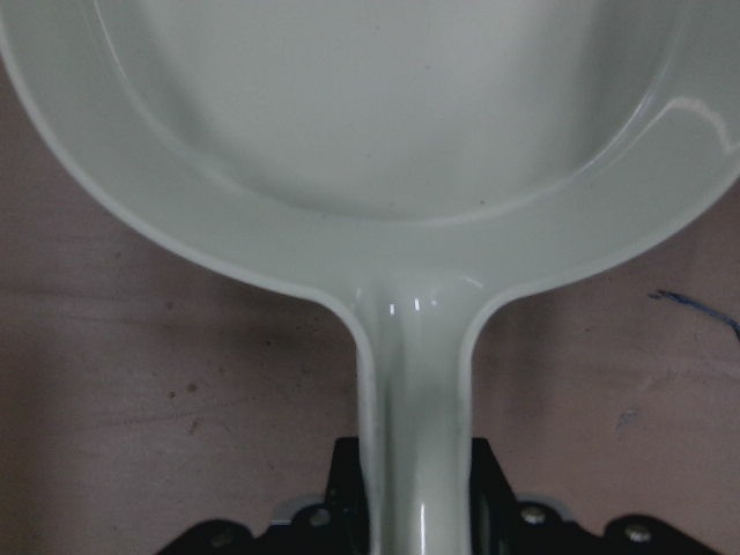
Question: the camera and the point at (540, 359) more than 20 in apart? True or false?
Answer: False

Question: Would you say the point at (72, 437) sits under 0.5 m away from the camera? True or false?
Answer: True

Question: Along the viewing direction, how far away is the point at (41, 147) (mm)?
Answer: 232

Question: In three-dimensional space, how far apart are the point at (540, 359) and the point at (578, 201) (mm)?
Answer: 105

